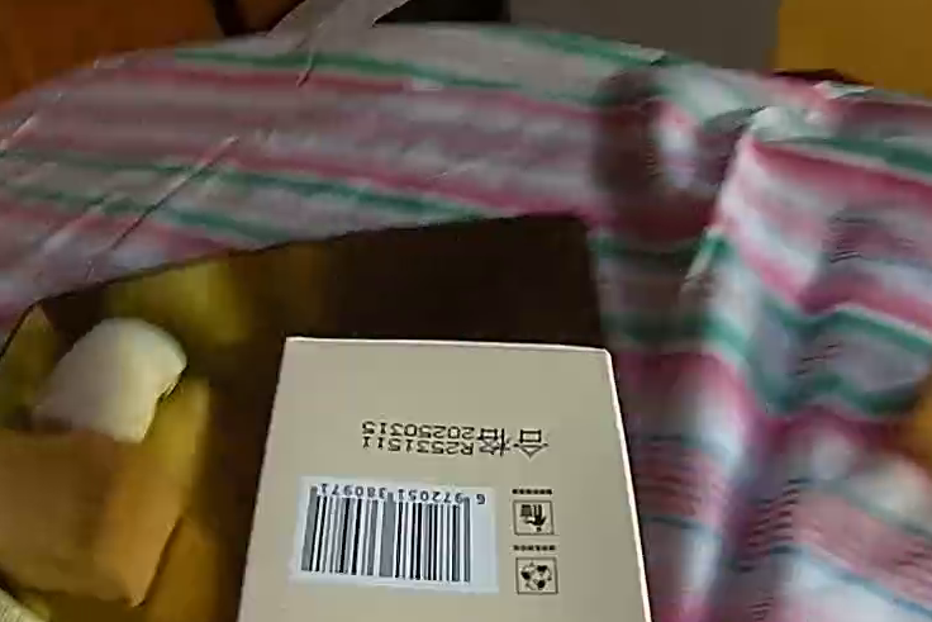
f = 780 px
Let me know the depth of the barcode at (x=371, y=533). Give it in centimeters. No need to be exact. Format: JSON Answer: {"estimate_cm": 9}
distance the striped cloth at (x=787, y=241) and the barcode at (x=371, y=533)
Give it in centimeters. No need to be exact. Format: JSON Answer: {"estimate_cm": 33}
